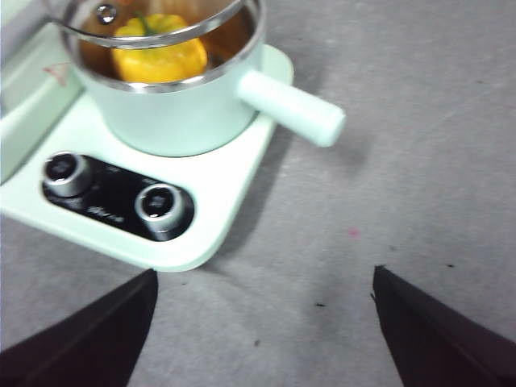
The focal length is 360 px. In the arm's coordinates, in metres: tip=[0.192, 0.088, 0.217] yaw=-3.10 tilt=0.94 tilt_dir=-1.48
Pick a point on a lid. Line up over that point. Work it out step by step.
Lid: at (93, 20)
Going straight down, the gripper lands at: (277, 364)
Offset right in the picture ≈ -0.150 m
Offset up in the picture ≈ 0.244 m
Picture right, in the arm's axes = (cos(yaw), sin(yaw)) = (cos(-3.10), sin(-3.10)) = (-0.999, -0.042)
Picture up, in the arm's axes = (-sin(yaw), cos(yaw)) = (0.042, -0.999)
Move = offset right × picture right + offset up × picture up = -0.150 × (-0.999, -0.042) + 0.244 × (0.042, -0.999) = (0.160, -0.237) m
Target = tip + move = (0.192, 0.088) + (0.160, -0.237) = (0.352, -0.149) m
Length of the move = √(0.160² + (-0.237)²) = 0.286 m
Already lined up (within 0.02 m)? 0.286 ≥ 0.02, so no
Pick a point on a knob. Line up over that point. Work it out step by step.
Knob: at (67, 171)
Going straight down, the gripper lands at: (277, 364)
Offset right in the picture ≈ -0.163 m
Offset up in the picture ≈ 0.126 m
Picture right, in the arm's axes = (cos(yaw), sin(yaw)) = (cos(-3.10), sin(-3.10)) = (-0.999, -0.042)
Picture up, in the arm's axes = (-sin(yaw), cos(yaw)) = (0.042, -0.999)
Move = offset right × picture right + offset up × picture up = -0.163 × (-0.999, -0.042) + 0.126 × (0.042, -0.999) = (0.168, -0.119) m
Target = tip + move = (0.192, 0.088) + (0.168, -0.119) = (0.360, -0.031) m
Length of the move = √(0.168² + (-0.119)²) = 0.206 m
Already lined up (within 0.02 m)? 0.206 ≥ 0.02, so no
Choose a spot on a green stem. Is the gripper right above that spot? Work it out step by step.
Green stem: at (137, 12)
Going straight down, the gripper lands at: (277, 364)
Offset right in the picture ≈ -0.123 m
Offset up in the picture ≈ 0.273 m
Picture right, in the arm's axes = (cos(yaw), sin(yaw)) = (cos(-3.10), sin(-3.10)) = (-0.999, -0.042)
Picture up, in the arm's axes = (-sin(yaw), cos(yaw)) = (0.042, -0.999)
Move = offset right × picture right + offset up × picture up = -0.123 × (-0.999, -0.042) + 0.273 × (0.042, -0.999) = (0.134, -0.268) m
Target = tip + move = (0.192, 0.088) + (0.134, -0.268) = (0.326, -0.180) m
Length of the move = √(0.134² + (-0.268)²) = 0.300 m
Lined up (within 0.02 m)? 0.300 ≥ 0.02, so no
